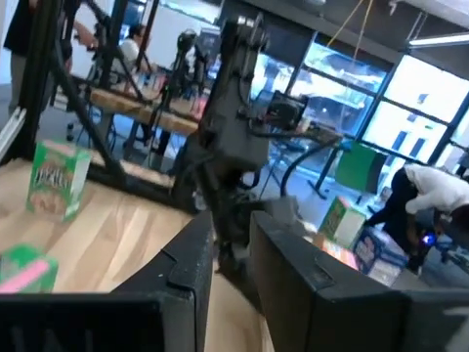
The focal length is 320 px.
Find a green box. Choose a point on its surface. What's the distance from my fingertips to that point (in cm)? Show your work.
Where the fingertips would meet: pixel (239, 228), depth ≈ 10.9 cm
Green box: pixel (61, 164), depth ≈ 50.0 cm
Forward = object depth - fingertip depth = 50.0 - 10.9 = 39.1 cm
Right of the fingertips ≈ -24.2 cm
Down from the fingertips ≈ -3.2 cm
Straight-line distance = √(forward² + right² + down²) = √(39.1² + (-24.2)² + (-3.2)²) = 46.1 cm
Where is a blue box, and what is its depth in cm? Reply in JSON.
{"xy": [380, 254], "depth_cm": 46.2}
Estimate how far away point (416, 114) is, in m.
4.440
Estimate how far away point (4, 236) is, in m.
0.453
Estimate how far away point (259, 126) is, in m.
0.368
